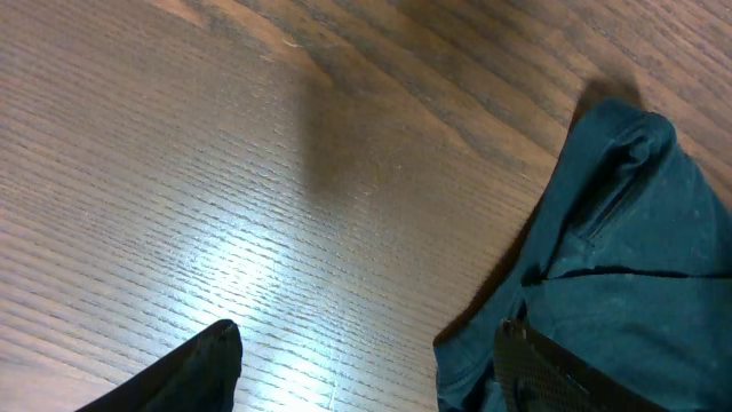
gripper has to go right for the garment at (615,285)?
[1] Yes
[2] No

1

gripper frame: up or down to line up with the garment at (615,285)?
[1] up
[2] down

2

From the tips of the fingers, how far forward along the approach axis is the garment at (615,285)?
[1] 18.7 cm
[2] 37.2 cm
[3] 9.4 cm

3

